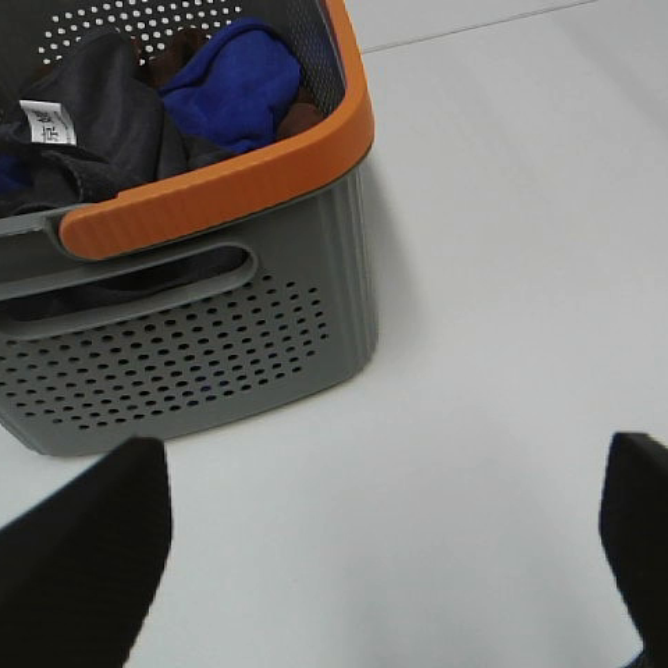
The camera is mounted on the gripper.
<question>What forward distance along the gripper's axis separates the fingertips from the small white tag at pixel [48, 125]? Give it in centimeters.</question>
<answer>34 cm</answer>
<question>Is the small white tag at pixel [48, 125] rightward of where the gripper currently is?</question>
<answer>No</answer>
